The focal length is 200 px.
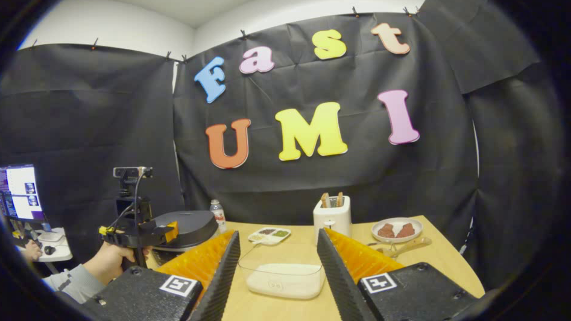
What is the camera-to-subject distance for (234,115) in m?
1.09

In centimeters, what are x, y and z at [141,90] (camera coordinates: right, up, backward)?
(-103.9, 57.5, -104.1)

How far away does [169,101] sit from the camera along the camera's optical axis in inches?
44.29

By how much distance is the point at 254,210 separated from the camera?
103.3 cm

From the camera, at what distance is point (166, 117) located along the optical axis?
1.10 meters

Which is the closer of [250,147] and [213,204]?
[213,204]

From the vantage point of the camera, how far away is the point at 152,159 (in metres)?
1.04

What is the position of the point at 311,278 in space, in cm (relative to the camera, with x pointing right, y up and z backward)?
(5.9, -28.3, -33.8)

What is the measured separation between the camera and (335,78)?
929 millimetres

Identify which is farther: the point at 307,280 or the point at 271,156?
the point at 271,156

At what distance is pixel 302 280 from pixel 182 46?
7.980ft

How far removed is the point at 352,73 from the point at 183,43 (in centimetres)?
190.6

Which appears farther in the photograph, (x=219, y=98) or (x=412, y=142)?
(x=219, y=98)

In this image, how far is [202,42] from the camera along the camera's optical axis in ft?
5.24

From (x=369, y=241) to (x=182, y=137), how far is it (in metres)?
1.22

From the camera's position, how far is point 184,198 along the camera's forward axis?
1.13 m

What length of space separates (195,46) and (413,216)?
100.22 inches

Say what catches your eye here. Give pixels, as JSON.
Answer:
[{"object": "monitor", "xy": [17, 192]}, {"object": "cooker", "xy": [186, 227]}]
